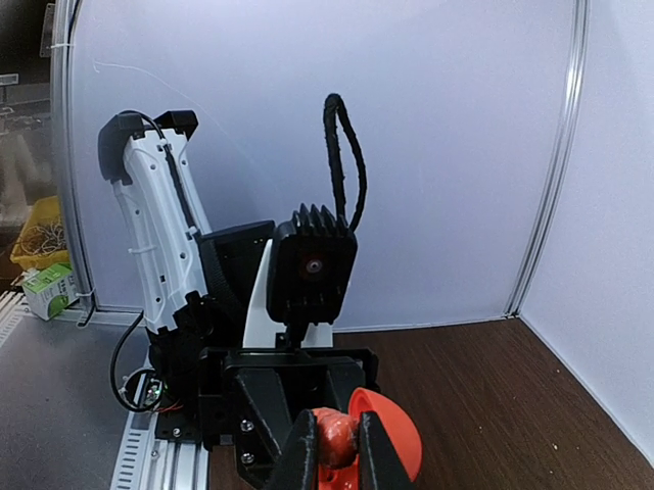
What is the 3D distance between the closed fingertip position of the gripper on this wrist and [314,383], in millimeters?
78

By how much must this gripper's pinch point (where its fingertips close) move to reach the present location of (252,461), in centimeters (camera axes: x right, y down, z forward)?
(-4.0, 5.2, 5.0)

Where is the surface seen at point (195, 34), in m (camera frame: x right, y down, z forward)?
(-0.218, -0.335, 0.456)

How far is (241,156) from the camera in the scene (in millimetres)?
558

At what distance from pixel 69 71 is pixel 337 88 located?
1.555 ft

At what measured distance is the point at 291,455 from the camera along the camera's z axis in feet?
0.222

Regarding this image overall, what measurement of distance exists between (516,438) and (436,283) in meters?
0.387

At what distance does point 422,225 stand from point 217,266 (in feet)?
1.726

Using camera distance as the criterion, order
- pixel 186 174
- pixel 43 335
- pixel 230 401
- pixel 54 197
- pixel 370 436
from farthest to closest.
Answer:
1. pixel 54 197
2. pixel 43 335
3. pixel 186 174
4. pixel 230 401
5. pixel 370 436

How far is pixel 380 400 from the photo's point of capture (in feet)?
0.382

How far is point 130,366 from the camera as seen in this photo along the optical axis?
0.502 metres

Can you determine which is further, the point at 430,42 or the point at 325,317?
the point at 430,42

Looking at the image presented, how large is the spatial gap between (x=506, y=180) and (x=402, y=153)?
0.259 metres

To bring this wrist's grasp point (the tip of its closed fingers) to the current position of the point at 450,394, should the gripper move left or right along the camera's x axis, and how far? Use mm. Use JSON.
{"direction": "right", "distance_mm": 203}

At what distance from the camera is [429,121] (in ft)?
1.954

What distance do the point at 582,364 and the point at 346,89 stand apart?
736 millimetres

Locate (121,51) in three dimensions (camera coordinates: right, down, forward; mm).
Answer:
(-349, -317, 438)

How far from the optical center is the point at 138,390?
0.462 m

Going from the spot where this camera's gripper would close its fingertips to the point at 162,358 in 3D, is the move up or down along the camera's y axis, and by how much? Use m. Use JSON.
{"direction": "down", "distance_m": 0.093}

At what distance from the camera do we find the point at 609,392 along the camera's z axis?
1.627 feet

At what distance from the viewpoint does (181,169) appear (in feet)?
1.039

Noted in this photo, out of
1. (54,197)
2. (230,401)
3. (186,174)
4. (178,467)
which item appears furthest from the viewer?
(54,197)

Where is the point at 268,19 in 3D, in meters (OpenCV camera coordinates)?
(-0.102, -0.358, 0.470)

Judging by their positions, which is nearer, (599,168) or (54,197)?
(599,168)

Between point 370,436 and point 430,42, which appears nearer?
point 370,436

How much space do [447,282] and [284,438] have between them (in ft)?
2.272

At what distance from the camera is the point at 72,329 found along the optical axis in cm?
54.2
